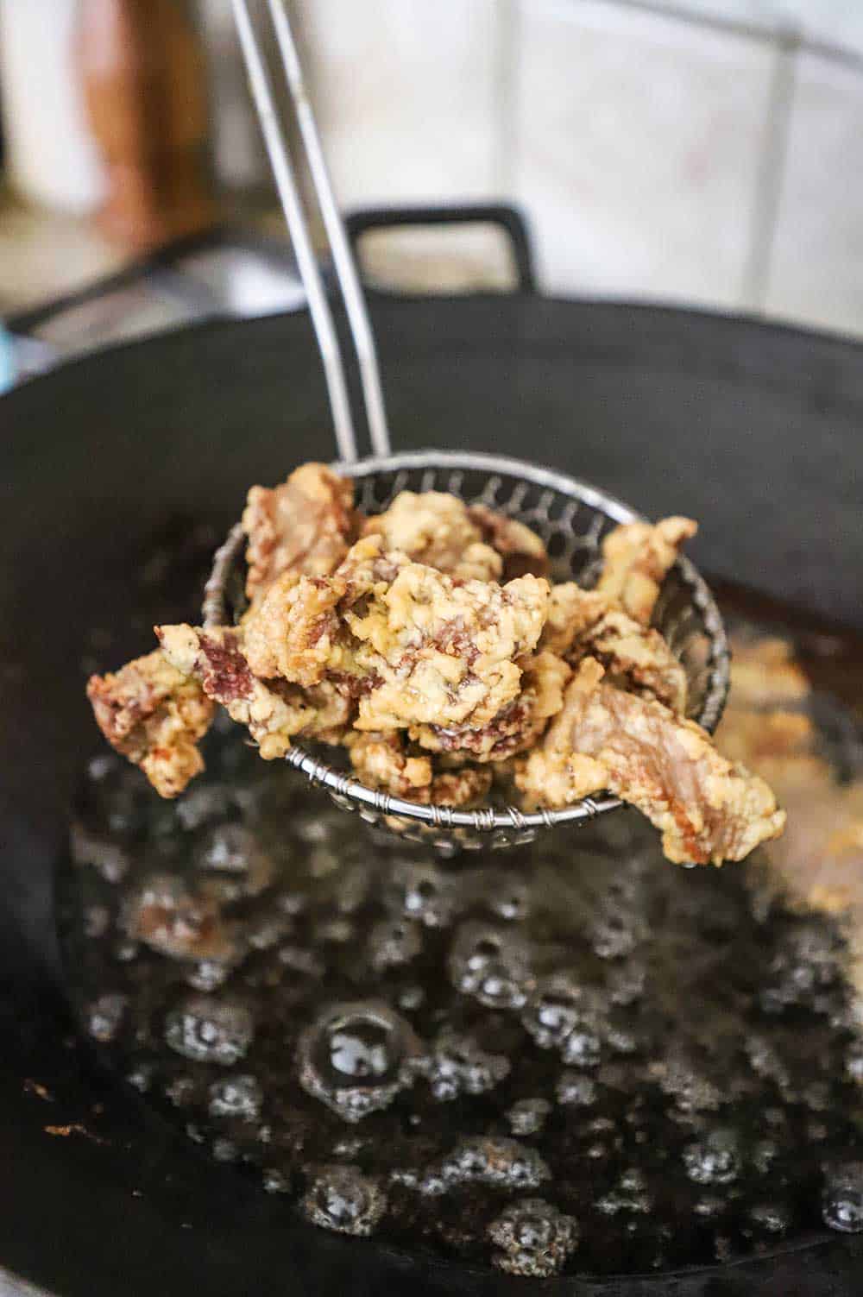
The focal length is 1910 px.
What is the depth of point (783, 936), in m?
0.555
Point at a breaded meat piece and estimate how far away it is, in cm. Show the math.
Position in the image: (651, 772)
Edge pixels: (553, 722), (777, 834)
Span in pixels = √((777 - 553)² + (834 - 722)²) = 250 px
Physical span ≈ 6.3 cm
Distance = focal length × physical span / span in pixels = 1910 × 6.3 / 250 = 48.1 cm
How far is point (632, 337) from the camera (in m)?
0.652
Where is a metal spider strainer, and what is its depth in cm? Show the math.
Position in the image: (457, 474)
Edge pixels: (236, 0), (587, 817)
Span in pixels = √((587 - 236)² + (817 - 0)²) = 889 px
Physical span ≈ 26.6 cm
Distance = focal length × physical span / span in pixels = 1910 × 26.6 / 889 = 57.1 cm
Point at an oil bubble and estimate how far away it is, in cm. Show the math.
Position in the image: (358, 1057)
Edge pixels: (301, 1085), (412, 1031)
Span in pixels = √((412 - 301)² + (1085 - 1031)²) = 123 px
Physical span ≈ 3.4 cm
Distance = focal length × physical span / span in pixels = 1910 × 3.4 / 123 = 52.8 cm
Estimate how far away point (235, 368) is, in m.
0.636
